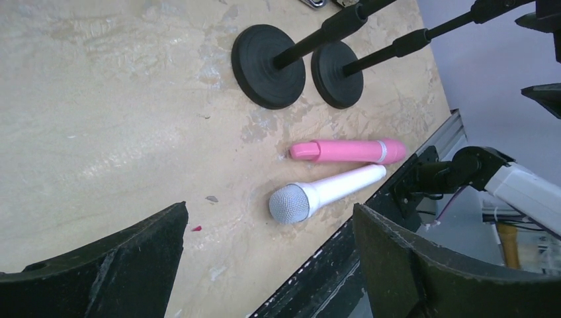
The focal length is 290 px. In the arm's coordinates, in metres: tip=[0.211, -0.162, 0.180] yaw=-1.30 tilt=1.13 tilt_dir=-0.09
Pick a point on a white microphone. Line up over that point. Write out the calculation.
White microphone: at (300, 198)
Spot straight below the gripper: (172, 208)
Error right in the picture ≈ 0.130 m
Error up in the picture ≈ 0.013 m
Picture right, in the arm's axes = (cos(yaw), sin(yaw)) = (cos(-1.30), sin(-1.30)) = (0.267, -0.964)
Picture up, in the arm's axes = (-sin(yaw), cos(yaw)) = (0.964, 0.267)
Move = error right × picture right + error up × picture up = 0.130 × (0.267, -0.964) + 0.013 × (0.964, 0.267) = (0.047, -0.122) m
New position = tip + move = (0.211, -0.162) + (0.047, -0.122) = (0.258, -0.284) m
Distance to move = √(0.047² + (-0.122)²) = 0.131 m
Lined up before moving (within 0.02 m)? 0.131 ≥ 0.02, so no
